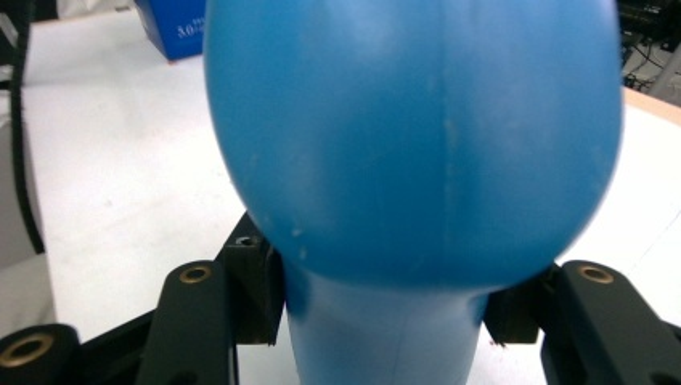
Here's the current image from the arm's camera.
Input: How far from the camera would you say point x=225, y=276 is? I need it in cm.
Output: 7.0 cm
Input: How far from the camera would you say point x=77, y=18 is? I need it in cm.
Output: 51.6 cm
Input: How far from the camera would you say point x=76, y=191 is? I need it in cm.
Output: 25.7 cm
